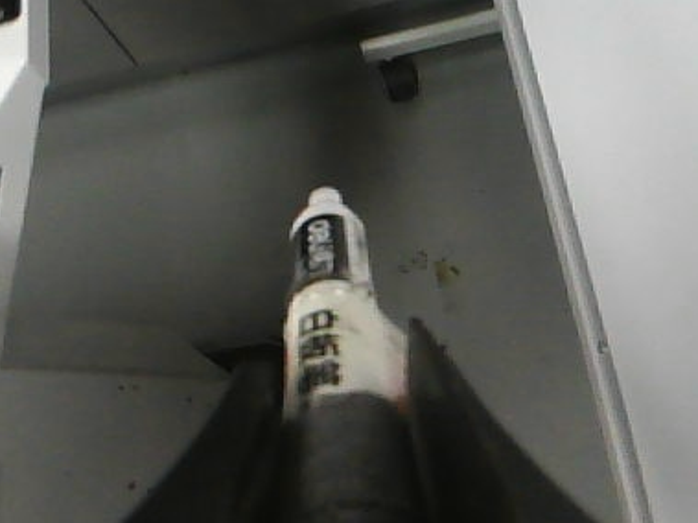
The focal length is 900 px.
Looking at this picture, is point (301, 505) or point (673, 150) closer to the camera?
point (301, 505)

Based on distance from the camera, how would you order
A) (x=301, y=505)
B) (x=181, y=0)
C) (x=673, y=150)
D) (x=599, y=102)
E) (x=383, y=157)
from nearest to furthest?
1. (x=301, y=505)
2. (x=673, y=150)
3. (x=599, y=102)
4. (x=181, y=0)
5. (x=383, y=157)

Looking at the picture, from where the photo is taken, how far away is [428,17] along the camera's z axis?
1218 mm

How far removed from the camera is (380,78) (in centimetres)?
127.9

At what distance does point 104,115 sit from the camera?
4.447 feet

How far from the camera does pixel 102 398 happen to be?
69.4 centimetres

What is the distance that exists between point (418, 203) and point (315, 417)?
1105 mm

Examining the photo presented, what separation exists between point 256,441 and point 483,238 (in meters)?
1.10

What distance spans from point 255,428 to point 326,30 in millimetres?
1187

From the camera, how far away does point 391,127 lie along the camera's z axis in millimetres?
1253

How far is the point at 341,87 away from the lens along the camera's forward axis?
1.29m

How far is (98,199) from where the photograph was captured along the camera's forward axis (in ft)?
4.29

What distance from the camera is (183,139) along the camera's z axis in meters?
1.31

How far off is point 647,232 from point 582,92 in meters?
0.08

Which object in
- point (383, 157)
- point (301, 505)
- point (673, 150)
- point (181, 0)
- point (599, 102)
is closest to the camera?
point (301, 505)

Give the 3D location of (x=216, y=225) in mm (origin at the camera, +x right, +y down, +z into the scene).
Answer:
(-184, -50, 1254)

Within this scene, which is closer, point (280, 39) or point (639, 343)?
point (639, 343)

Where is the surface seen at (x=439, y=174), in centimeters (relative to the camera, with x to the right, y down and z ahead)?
(12.2, -11.8, 121.8)

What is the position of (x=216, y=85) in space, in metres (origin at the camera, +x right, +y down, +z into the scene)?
(-0.198, -0.262, 1.334)

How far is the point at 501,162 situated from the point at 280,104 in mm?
331

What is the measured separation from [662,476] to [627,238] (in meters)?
0.10

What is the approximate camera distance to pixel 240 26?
3.960ft
